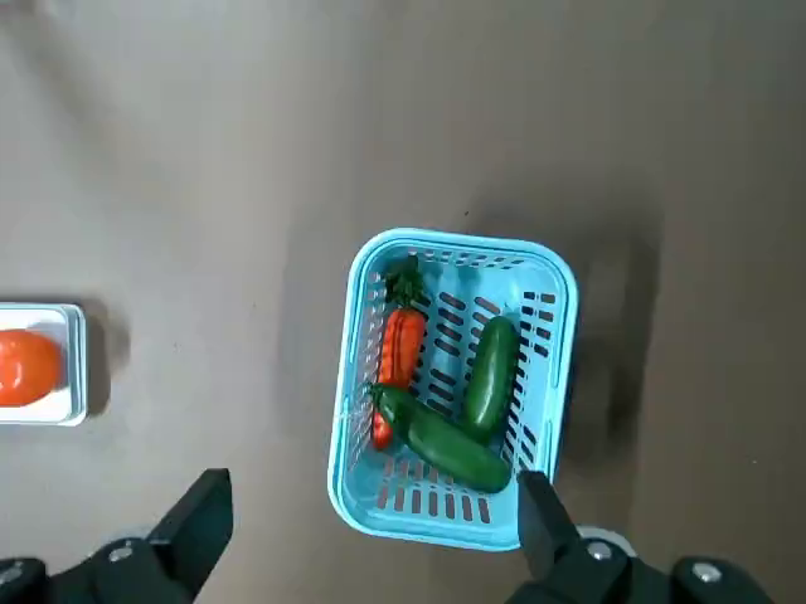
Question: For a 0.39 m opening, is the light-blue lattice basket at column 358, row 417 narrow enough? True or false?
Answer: True.

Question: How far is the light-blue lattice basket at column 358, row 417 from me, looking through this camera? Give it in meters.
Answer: 0.487 m.

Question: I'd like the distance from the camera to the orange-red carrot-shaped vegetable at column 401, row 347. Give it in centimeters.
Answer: 54.0 cm from the camera.

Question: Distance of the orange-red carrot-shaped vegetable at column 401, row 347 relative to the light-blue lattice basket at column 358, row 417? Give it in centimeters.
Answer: They're about 9.3 cm apart.

